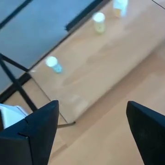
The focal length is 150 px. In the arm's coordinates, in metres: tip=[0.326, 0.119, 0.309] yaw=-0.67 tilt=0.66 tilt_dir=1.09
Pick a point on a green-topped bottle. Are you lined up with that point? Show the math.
Green-topped bottle: at (53, 63)
Going straight down, the gripper lands at: (100, 124)
Error right in the image ~ -0.108 m
Error up in the image ~ 0.141 m
Image right, in the arm's axes = (cos(yaw), sin(yaw)) = (cos(-0.67), sin(-0.67)) = (0.784, -0.621)
Image up, in the arm's axes = (-sin(yaw), cos(yaw)) = (0.621, 0.784)
Move = error right * image right + error up * image up = -0.108 * (0.784, -0.621) + 0.141 * (0.621, 0.784) = (0.003, 0.178) m
New position = tip + move = (0.326, 0.119) + (0.003, 0.178) = (0.329, 0.297) m
Distance to move = sqrt(0.003**2 + 0.178**2) = 0.178 m
Lined up (within 0.02 m)? 0.178 >= 0.02, so no
